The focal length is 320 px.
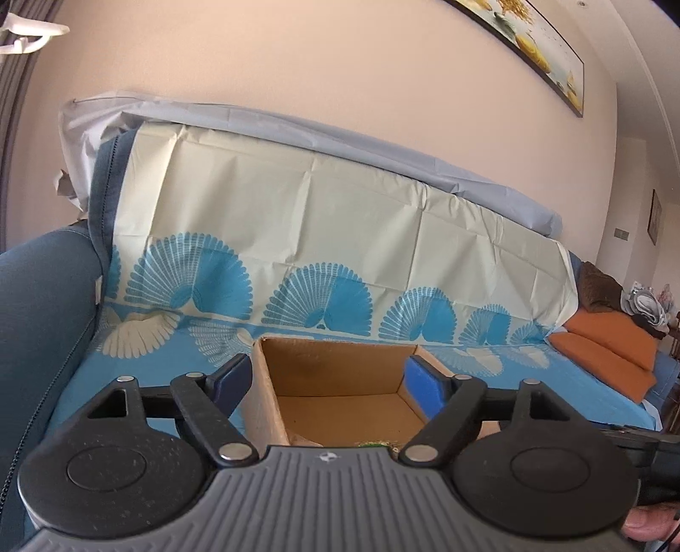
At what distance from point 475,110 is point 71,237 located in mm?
1255

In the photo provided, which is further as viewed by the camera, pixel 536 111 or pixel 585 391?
pixel 536 111

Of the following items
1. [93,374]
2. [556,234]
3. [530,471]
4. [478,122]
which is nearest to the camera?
[530,471]

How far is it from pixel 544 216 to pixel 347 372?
1097mm

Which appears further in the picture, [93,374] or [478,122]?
[478,122]

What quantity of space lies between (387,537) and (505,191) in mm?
1221

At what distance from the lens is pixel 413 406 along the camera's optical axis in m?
0.50

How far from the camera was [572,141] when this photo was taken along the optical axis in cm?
115.4

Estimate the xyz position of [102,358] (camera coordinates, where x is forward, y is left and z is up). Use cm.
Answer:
(40.6, 36.9, -12.0)

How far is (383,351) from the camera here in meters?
0.49

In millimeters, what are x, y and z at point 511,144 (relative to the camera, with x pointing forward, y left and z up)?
(1019, -723, 556)

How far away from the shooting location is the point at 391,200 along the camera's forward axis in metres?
0.76

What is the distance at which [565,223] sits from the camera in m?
1.24

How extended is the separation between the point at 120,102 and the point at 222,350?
0.62m

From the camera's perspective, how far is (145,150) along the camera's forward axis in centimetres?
53.1

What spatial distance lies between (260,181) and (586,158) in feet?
5.79

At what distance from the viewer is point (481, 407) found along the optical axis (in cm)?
8.2

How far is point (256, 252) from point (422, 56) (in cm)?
85.0

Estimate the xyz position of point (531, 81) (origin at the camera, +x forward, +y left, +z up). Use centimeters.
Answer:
(98.5, -91.0, 91.4)

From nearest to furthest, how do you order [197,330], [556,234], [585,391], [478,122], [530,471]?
[530,471]
[197,330]
[585,391]
[478,122]
[556,234]

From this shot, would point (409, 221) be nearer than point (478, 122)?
Yes

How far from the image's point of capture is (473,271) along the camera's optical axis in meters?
0.89

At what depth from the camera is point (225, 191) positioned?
0.60m
